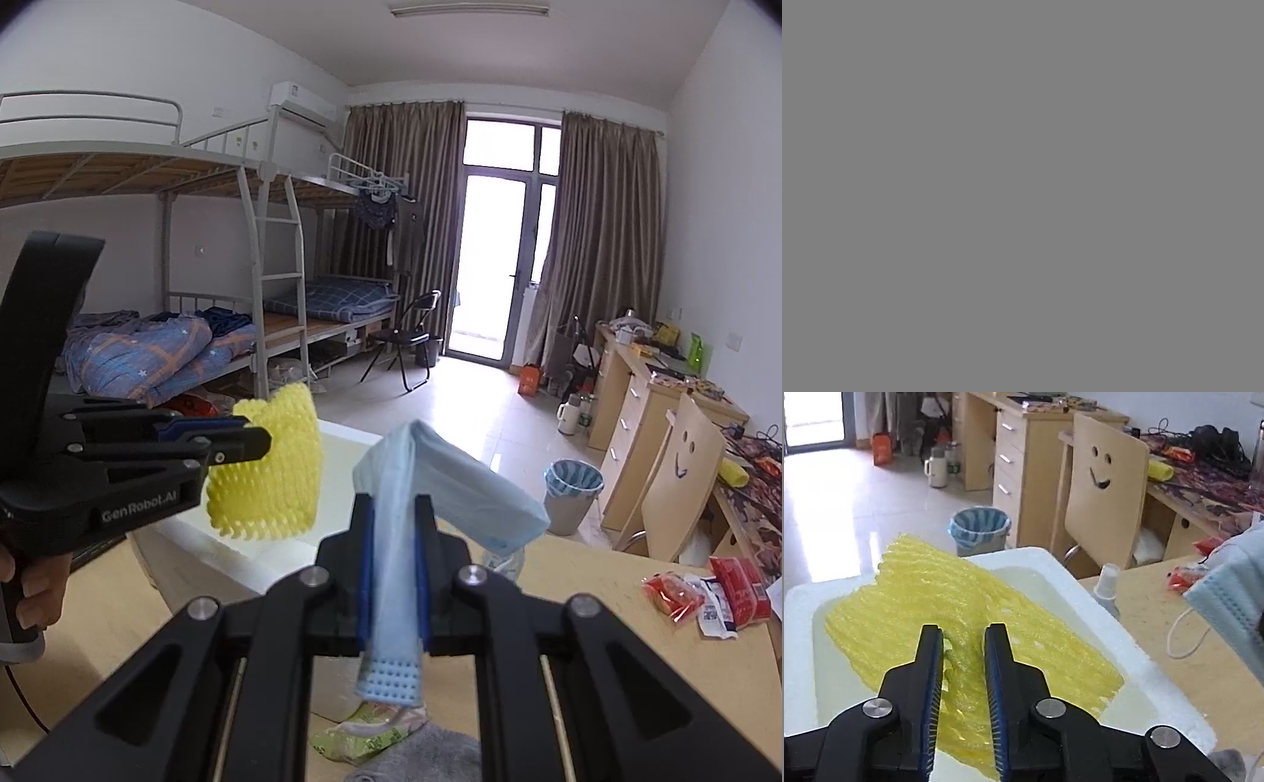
What's the camera's distance to the white foam box located at <800, 633>?
=> 0.166 m.
From where this photo was taken, how far away is pixel <958, 611>?
=> 0.130 m.
What distance separates pixel <917, 582> from the white foam box located at <800, 633>?
=> 0.086 m.
Where along the depth axis is pixel <1225, 726>, counting from the camera?
=> 0.332 m.
how much behind pixel <1149, 650> is pixel <976, 498>
=> 2.000 m.
Is pixel <1013, 448> set back farther from the camera than pixel <871, 431>?
=> No.
